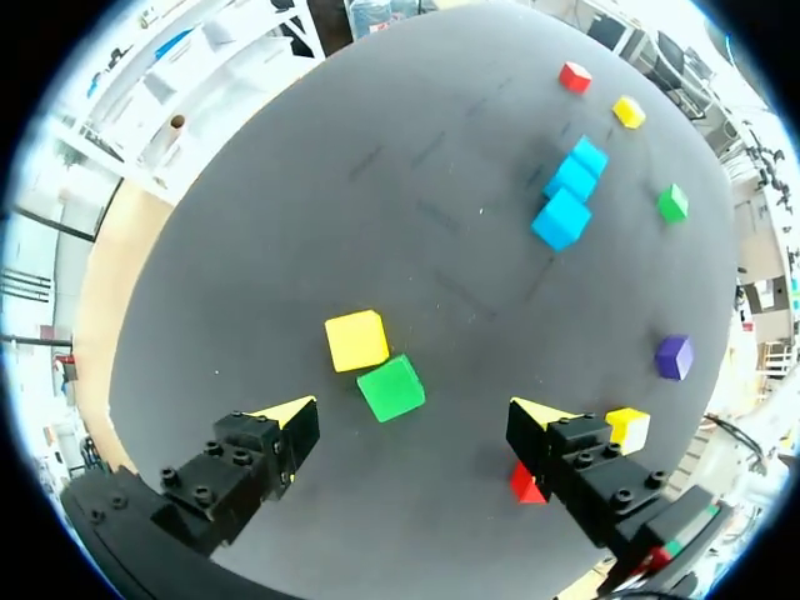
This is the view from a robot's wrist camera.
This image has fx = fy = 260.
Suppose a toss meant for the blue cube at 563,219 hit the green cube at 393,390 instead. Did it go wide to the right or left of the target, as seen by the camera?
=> left
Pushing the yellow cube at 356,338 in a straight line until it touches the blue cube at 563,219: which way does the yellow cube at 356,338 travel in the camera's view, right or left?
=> right
